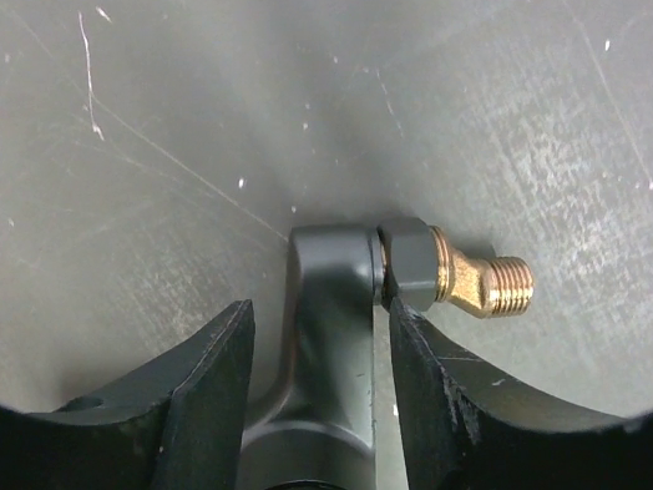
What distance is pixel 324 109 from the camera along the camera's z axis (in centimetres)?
16.4

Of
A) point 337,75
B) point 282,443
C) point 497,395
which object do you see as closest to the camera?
point 497,395

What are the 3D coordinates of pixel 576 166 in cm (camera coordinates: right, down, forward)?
(8.4, -2.7, 16.5)

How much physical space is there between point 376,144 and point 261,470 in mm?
108

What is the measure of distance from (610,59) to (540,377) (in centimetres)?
11.3

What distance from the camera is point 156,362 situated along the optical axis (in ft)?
0.322

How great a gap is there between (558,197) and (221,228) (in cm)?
11.8

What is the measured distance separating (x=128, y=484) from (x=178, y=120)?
130 mm

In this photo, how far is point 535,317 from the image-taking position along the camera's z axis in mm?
178

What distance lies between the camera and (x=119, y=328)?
0.184m

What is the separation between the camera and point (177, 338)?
0.185m

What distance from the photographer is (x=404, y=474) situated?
195 millimetres

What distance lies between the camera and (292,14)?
157 millimetres

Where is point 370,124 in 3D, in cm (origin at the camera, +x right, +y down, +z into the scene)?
(1.5, -4.1, 16.4)

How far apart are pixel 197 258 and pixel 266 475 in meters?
0.080

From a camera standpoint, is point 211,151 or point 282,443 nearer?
point 282,443

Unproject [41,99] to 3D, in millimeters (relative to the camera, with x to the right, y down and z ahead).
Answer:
(-98, -50, 165)

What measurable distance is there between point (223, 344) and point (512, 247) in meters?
0.111

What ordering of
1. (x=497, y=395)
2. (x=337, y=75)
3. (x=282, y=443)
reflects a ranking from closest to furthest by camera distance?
(x=497, y=395) → (x=282, y=443) → (x=337, y=75)

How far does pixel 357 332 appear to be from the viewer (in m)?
0.145

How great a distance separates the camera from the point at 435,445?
76 millimetres

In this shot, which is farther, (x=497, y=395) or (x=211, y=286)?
(x=211, y=286)
